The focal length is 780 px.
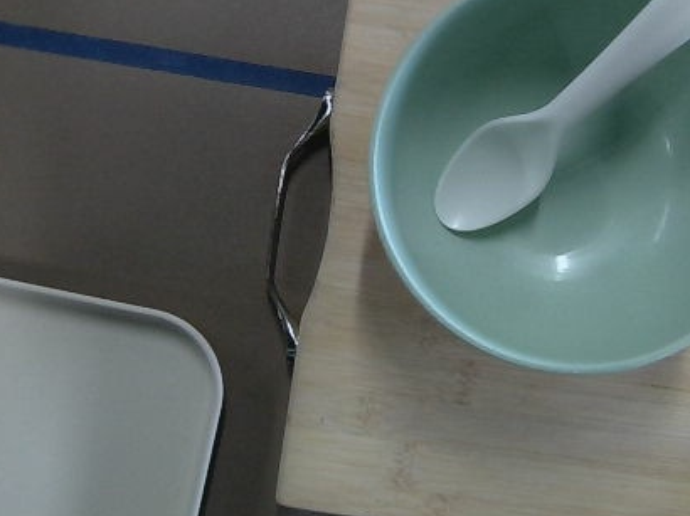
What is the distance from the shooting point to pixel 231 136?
1.109 ft

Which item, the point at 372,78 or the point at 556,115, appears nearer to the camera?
the point at 556,115

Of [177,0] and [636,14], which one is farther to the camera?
[177,0]

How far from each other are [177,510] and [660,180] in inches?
9.44

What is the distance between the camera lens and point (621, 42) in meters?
0.252

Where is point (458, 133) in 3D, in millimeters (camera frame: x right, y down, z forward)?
(43, -48, 294)

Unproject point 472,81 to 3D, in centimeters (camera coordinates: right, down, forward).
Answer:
(4.7, -6.6, 28.6)

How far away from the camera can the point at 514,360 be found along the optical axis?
9.86 inches

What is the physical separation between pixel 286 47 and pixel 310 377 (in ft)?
0.463

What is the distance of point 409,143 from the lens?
0.279 metres

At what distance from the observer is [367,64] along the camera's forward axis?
324 millimetres

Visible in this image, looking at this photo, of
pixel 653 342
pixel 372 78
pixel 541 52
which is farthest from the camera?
pixel 372 78

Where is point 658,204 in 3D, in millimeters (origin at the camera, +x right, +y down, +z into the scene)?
(119, -20, 288)

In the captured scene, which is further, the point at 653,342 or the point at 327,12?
the point at 327,12

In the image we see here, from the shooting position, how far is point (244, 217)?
337mm

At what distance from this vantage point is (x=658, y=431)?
12.58 inches

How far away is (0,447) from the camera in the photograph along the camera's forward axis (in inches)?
13.47

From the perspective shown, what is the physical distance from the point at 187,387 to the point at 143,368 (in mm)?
20

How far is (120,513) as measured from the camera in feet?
1.112

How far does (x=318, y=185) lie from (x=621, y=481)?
179mm

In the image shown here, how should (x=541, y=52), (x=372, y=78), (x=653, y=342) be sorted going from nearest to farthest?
(x=653, y=342) → (x=541, y=52) → (x=372, y=78)

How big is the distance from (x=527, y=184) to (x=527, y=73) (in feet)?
0.143

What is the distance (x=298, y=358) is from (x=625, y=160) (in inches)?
6.06
